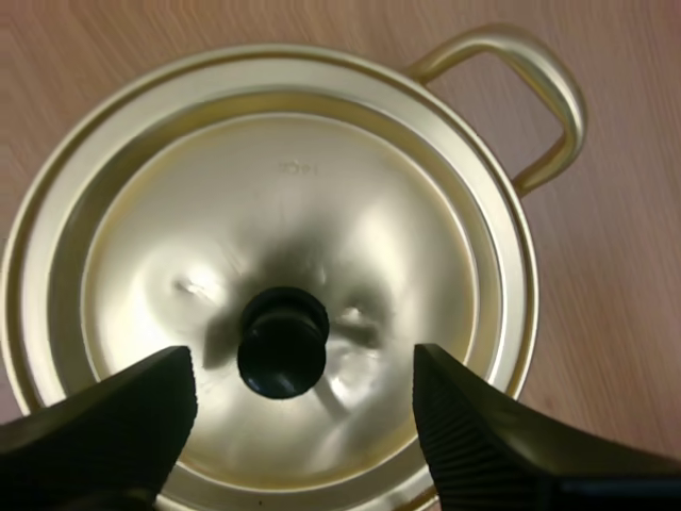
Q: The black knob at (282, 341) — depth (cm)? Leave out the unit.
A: 11.1
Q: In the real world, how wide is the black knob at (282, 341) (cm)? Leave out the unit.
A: 2.3
